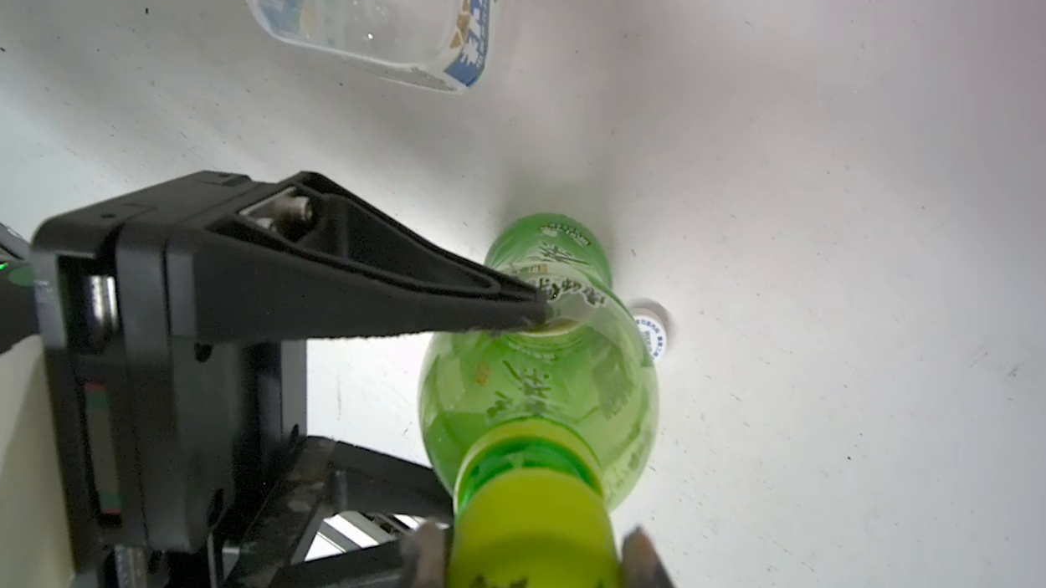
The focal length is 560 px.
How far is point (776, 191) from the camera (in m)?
0.30
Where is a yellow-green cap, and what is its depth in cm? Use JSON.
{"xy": [535, 573], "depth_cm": 8.5}
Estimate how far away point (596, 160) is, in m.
0.31
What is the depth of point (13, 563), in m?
0.09
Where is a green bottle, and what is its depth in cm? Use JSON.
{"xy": [547, 447], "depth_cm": 10.4}
